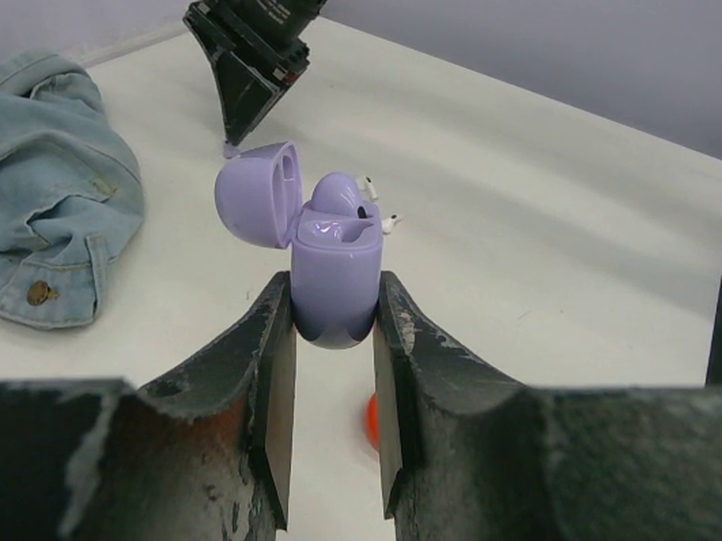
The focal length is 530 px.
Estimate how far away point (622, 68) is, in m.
0.702
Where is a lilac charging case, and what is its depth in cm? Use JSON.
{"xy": [331, 231], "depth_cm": 11.7}
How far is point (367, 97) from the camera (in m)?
0.652
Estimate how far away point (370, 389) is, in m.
0.347
